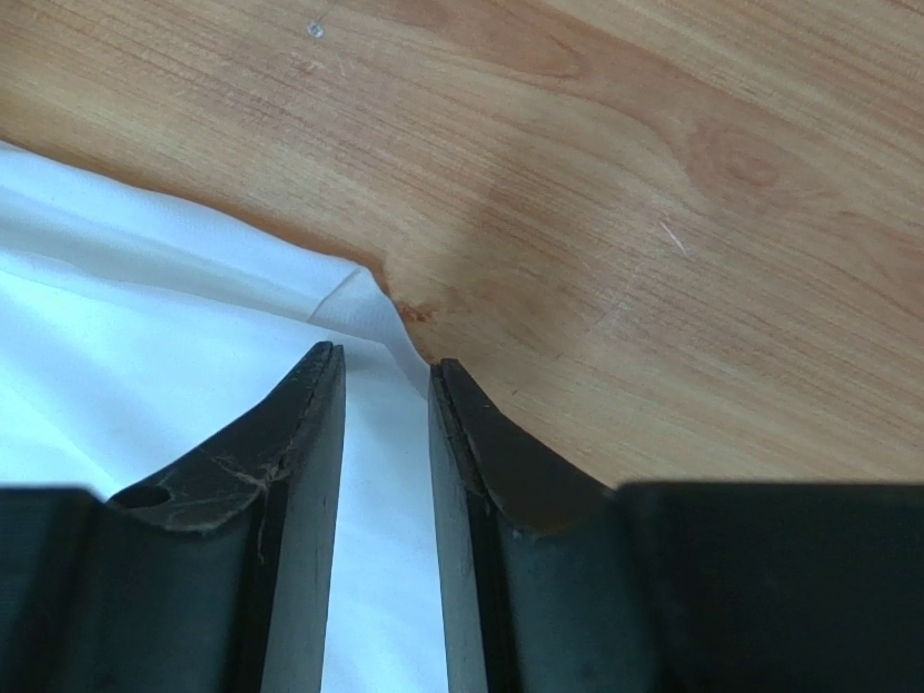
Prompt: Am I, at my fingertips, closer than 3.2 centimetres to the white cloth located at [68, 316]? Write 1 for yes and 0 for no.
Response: 0

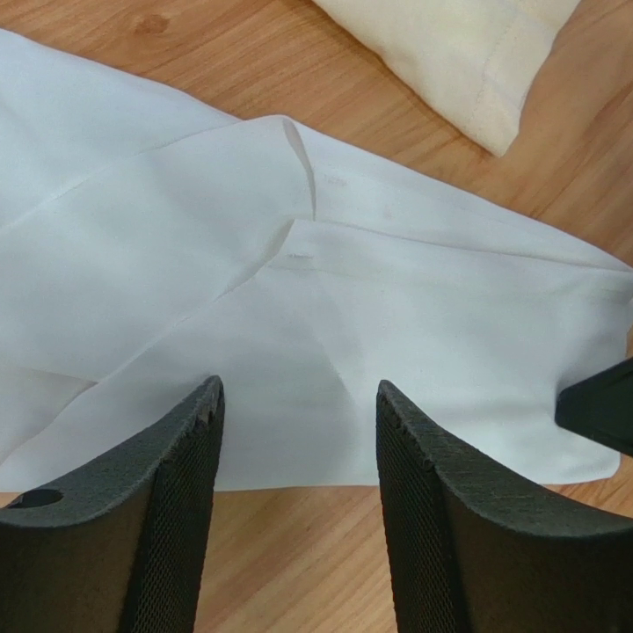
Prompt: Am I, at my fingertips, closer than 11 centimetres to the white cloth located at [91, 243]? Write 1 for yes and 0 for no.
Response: 1

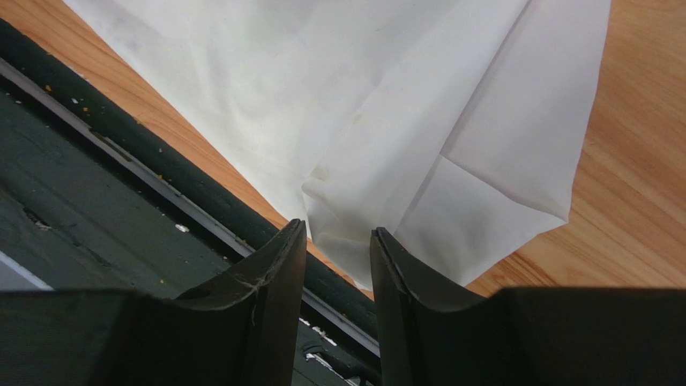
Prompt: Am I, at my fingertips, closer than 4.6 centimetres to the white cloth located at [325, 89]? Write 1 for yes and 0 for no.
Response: 0

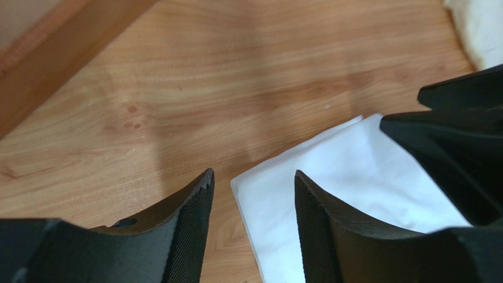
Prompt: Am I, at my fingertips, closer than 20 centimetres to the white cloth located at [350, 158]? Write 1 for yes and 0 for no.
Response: 1

